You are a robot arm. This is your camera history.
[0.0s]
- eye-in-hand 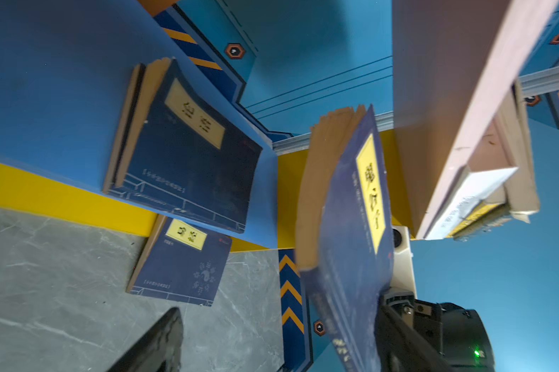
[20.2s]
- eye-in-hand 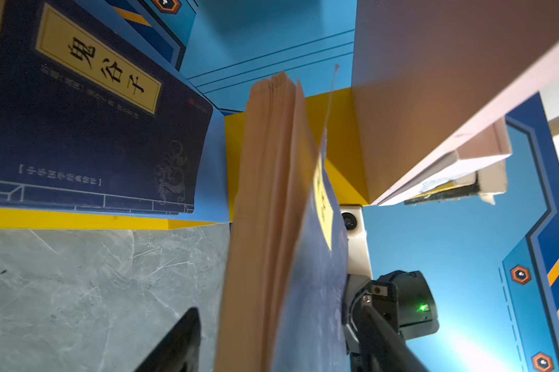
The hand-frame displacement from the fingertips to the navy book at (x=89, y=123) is 138 millimeters to the left, 47 millimeters up and 116 millimeters forward.
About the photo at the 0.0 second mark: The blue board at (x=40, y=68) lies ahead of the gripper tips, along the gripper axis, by 132 millimeters.
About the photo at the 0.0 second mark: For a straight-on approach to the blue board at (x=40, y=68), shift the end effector 173 millimeters to the left and 81 millimeters up.
